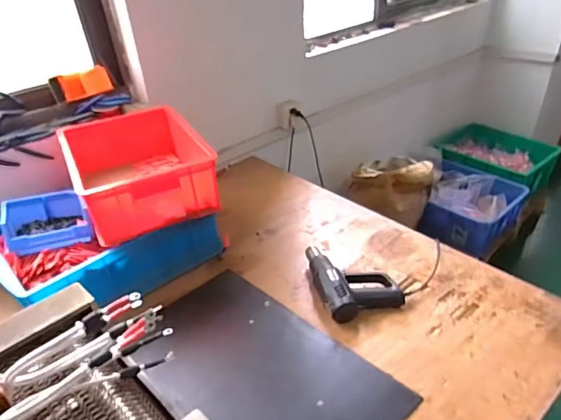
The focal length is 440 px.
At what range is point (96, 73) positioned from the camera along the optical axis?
1.311 meters

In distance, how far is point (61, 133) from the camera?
44.42 inches

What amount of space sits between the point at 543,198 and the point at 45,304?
246.9 centimetres

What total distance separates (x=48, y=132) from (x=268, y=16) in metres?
0.815

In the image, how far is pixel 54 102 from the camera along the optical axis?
48.81 inches

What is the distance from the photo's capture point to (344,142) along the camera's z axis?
8.238 feet

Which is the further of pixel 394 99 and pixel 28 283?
pixel 394 99

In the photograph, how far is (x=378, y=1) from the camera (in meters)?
1.999

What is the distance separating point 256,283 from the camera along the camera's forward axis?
1.094 m

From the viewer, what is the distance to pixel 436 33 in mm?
2195

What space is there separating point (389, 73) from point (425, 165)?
2.280 ft

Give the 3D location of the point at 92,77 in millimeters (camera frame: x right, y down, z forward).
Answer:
(-529, -365, 1299)

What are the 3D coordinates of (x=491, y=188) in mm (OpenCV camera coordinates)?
(1003, -94, 2118)

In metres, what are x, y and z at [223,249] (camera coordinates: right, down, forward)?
(-0.156, 0.111, 1.194)

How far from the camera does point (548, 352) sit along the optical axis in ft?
2.781

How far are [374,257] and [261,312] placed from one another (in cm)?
34.4

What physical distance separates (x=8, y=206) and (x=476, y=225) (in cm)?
173.6

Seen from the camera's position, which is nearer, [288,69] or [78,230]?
[78,230]

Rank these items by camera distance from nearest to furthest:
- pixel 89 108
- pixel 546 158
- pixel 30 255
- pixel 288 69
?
pixel 30 255
pixel 89 108
pixel 288 69
pixel 546 158

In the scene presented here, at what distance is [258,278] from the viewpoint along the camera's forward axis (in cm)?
110.5

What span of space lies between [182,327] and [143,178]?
1.098ft

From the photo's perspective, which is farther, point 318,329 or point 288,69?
point 288,69

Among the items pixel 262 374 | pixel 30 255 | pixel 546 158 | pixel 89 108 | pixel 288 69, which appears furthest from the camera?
pixel 546 158
